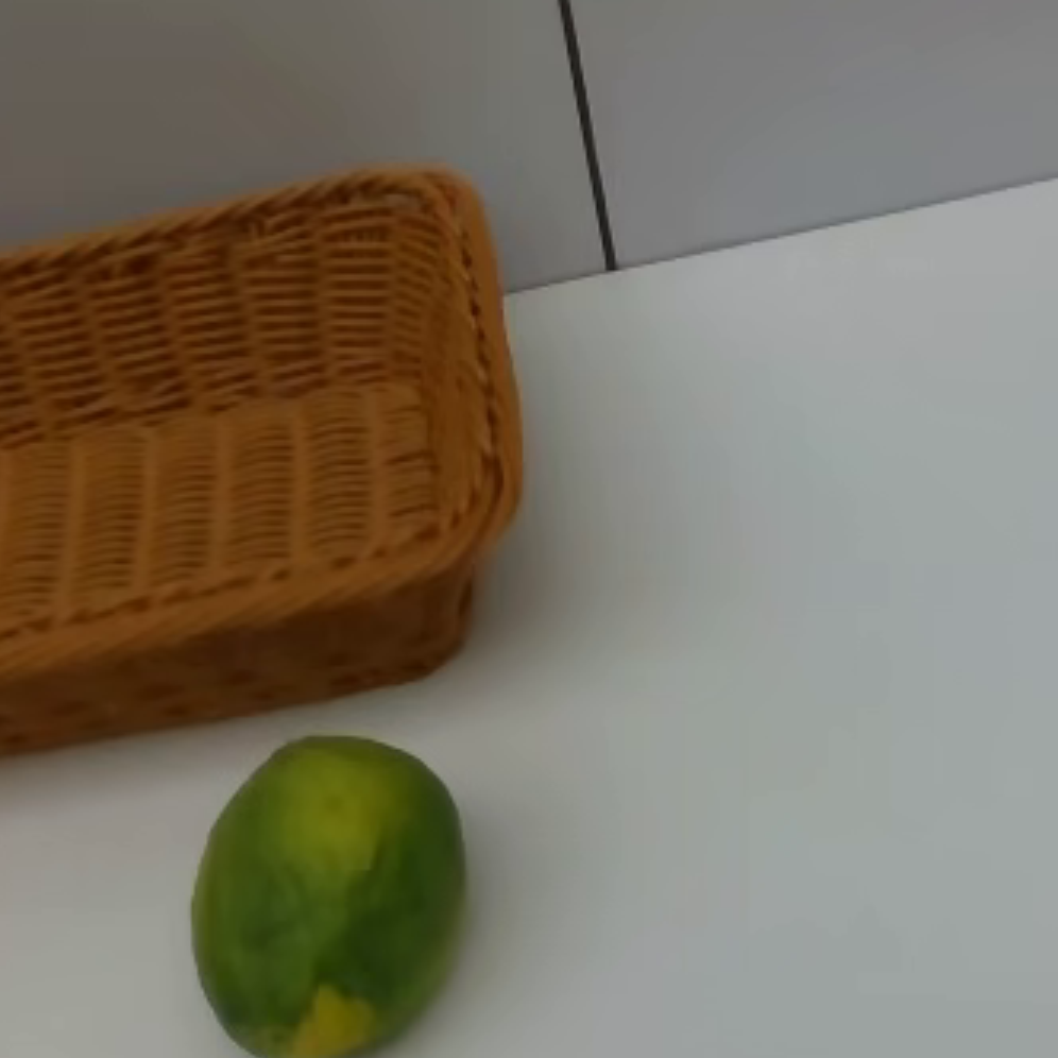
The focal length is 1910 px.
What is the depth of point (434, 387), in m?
0.624
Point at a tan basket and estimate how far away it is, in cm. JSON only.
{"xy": [55, 680], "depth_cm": 52.1}
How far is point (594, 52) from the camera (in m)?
0.628
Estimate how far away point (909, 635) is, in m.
0.540
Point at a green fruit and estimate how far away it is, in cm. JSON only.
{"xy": [333, 897], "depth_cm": 43.6}
